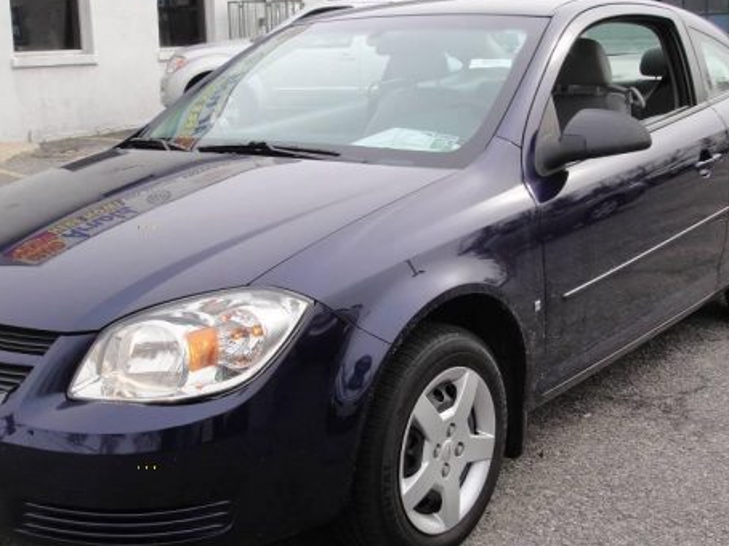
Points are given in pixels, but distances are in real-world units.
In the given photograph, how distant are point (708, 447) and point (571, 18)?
1618 mm

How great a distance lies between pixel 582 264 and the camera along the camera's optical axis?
346 centimetres

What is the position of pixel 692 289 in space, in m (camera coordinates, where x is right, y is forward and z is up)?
(1.35, 4.32, -0.07)

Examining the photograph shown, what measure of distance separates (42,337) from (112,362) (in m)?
0.20

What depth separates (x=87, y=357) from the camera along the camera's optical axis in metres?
2.43

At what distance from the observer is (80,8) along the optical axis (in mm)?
14135

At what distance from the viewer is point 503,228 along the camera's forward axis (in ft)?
10.2

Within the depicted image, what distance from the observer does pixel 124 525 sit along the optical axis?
238 cm

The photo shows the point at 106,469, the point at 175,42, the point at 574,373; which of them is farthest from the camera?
the point at 175,42

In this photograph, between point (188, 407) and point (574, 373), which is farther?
point (574, 373)

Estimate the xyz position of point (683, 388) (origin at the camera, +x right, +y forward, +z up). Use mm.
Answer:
(1327, 4375, -481)

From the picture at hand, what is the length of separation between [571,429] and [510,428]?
0.74m

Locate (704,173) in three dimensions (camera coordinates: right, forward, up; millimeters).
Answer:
(1365, 4242, 399)

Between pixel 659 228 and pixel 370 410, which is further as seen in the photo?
pixel 659 228

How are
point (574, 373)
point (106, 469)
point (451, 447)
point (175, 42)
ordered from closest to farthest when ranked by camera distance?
point (106, 469), point (451, 447), point (574, 373), point (175, 42)

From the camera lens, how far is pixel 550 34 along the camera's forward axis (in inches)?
144

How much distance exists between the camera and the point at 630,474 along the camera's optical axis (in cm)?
353

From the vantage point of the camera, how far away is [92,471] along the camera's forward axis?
92.1 inches

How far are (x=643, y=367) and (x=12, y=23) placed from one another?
422 inches

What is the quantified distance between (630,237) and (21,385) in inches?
87.3

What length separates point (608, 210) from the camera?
3.59 metres

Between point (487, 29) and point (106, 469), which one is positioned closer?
point (106, 469)

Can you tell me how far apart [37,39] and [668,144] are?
447 inches
